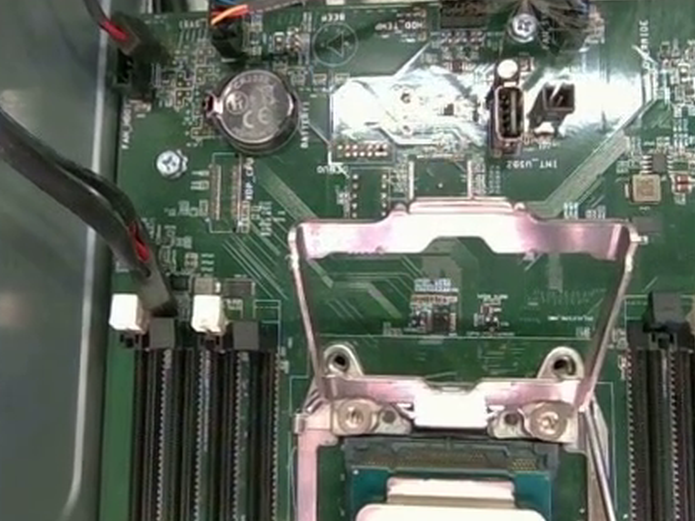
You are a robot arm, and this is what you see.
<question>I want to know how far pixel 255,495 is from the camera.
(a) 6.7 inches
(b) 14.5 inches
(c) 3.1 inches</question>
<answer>(a)</answer>
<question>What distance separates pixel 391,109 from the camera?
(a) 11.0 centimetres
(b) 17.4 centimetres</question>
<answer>(b)</answer>
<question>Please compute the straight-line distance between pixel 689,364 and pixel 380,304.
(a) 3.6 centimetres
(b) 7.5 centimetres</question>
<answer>(b)</answer>
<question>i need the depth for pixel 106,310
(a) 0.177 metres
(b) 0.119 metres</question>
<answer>(a)</answer>
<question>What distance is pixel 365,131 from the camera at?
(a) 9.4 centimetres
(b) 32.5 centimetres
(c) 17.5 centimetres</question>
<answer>(c)</answer>
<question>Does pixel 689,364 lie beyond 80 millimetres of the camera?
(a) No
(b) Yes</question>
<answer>(b)</answer>
